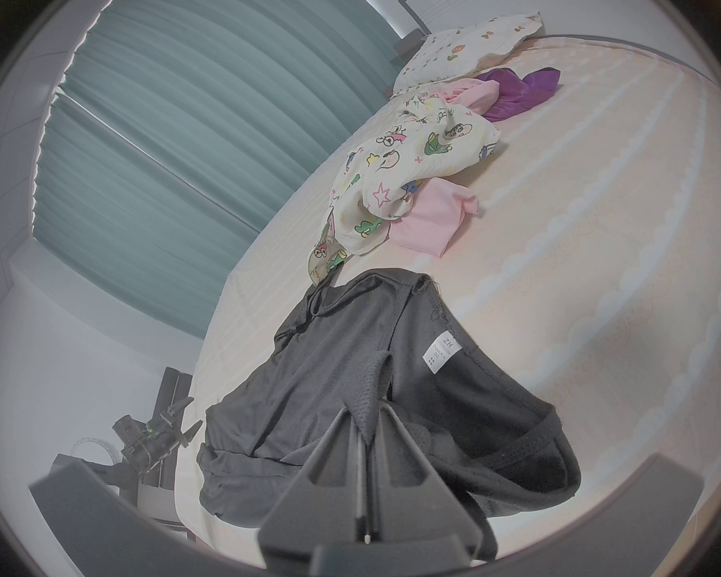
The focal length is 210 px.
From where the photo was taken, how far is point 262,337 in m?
0.409

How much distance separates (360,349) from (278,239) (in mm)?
662

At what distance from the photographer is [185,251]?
4.823 ft

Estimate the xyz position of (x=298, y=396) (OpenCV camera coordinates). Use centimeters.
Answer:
(-7.7, 13.3, 23.6)

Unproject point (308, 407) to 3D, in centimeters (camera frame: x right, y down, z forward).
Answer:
(-5.9, 13.4, 21.4)

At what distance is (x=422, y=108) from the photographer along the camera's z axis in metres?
0.264

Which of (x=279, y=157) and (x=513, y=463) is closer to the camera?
(x=513, y=463)

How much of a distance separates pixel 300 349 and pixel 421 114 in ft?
1.328

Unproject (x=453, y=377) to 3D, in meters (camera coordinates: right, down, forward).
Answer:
(0.065, 0.062, 0.133)

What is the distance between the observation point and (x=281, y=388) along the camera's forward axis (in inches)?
10.43

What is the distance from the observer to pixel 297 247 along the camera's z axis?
0.534 meters

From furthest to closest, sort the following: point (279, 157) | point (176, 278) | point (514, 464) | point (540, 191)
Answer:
point (176, 278) > point (279, 157) > point (540, 191) > point (514, 464)

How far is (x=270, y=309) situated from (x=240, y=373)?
161mm

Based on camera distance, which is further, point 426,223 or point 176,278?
point 176,278

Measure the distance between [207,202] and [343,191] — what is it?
1555mm

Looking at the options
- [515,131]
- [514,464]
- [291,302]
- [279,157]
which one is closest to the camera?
[514,464]

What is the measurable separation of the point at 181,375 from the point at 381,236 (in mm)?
2551

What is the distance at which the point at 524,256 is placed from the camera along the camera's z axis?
149mm

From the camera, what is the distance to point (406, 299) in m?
0.202

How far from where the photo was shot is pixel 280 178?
133.0cm

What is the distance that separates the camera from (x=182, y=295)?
1725mm

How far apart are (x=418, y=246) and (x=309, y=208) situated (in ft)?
1.752

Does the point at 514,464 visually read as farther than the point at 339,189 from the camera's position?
No
